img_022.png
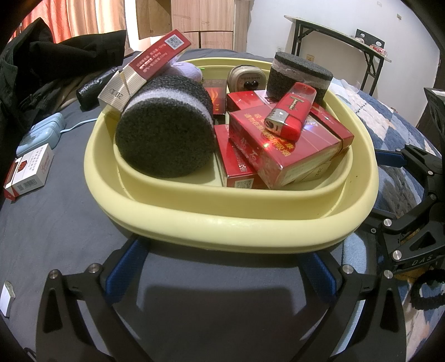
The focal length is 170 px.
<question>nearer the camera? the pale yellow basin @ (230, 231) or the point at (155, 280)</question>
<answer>The pale yellow basin @ (230, 231)</answer>
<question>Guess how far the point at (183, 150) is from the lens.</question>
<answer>10.4 cm</answer>
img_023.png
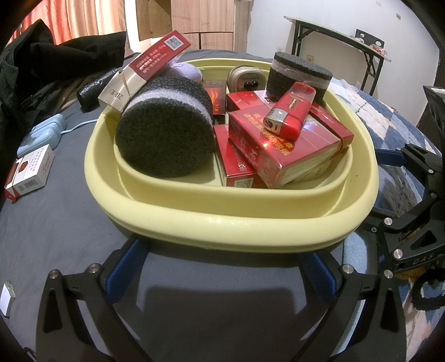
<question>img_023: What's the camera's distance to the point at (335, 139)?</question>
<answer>9.2 cm</answer>
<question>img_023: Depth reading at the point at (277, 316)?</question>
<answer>7.4 cm</answer>
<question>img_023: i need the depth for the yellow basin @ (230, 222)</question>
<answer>6.4 cm</answer>
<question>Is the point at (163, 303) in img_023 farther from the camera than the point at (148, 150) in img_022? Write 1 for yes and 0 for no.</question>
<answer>0</answer>
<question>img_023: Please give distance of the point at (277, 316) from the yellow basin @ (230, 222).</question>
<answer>7.0 cm</answer>
